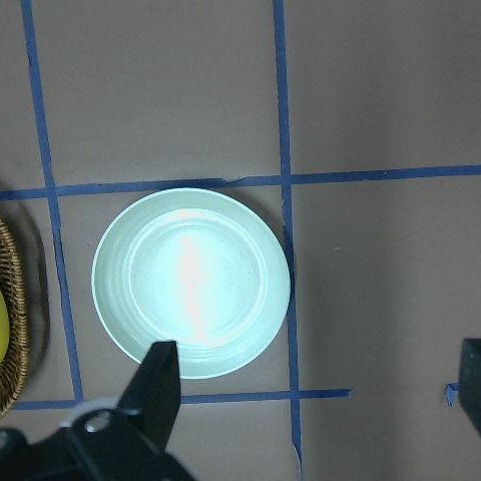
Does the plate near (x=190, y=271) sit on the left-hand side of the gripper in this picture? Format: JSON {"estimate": true}
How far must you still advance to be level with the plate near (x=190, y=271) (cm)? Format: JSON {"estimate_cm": 31.7}
